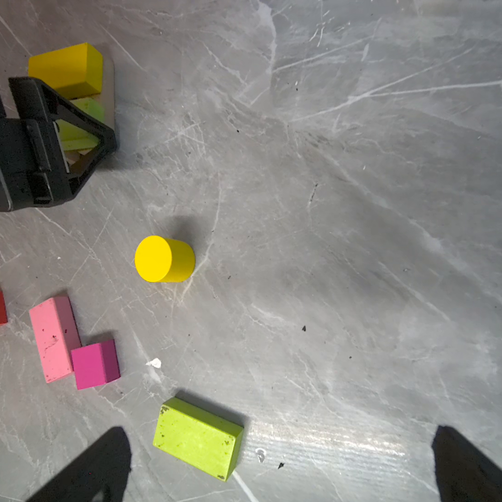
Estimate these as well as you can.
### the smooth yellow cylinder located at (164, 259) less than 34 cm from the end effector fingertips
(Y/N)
Y

